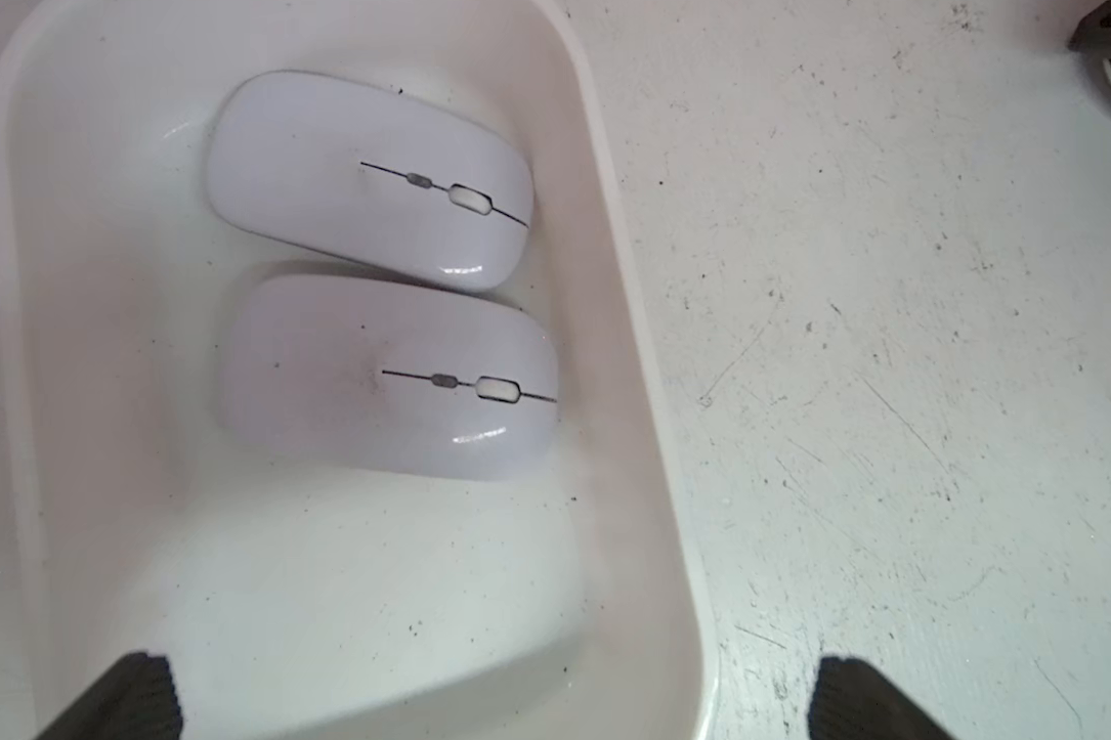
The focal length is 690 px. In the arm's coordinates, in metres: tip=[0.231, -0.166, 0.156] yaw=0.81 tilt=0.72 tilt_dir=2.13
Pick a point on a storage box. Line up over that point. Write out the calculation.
Storage box: pixel (635, 345)
Going straight down, the gripper lands at: (428, 571)
Offset right in the image ≈ 0.052 m
Offset up in the image ≈ 0.063 m
Image right, in the arm's axes = (cos(yaw), sin(yaw)) = (cos(0.81), sin(0.81)) = (0.689, 0.724)
Image up, in the arm's axes = (-sin(yaw), cos(yaw)) = (-0.724, 0.689)
Move = offset right · image right + offset up · image up = 0.052 · (0.689, 0.724) + 0.063 · (-0.724, 0.689) = (-0.010, 0.081) m
Goal = tip + move = (0.231, -0.166) + (-0.010, 0.081) = (0.221, -0.085) m
Length of the move = √((-0.010)² + 0.081²) = 0.082 m
Lined up to begin with (within 0.02 m)? 0.082 ≥ 0.02, so no
